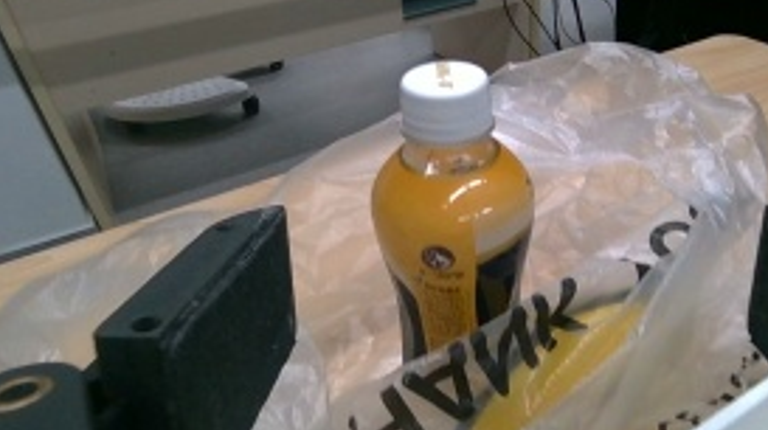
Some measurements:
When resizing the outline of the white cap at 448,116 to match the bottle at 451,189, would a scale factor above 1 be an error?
no
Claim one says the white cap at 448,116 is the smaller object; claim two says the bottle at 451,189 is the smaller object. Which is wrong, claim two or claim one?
claim two
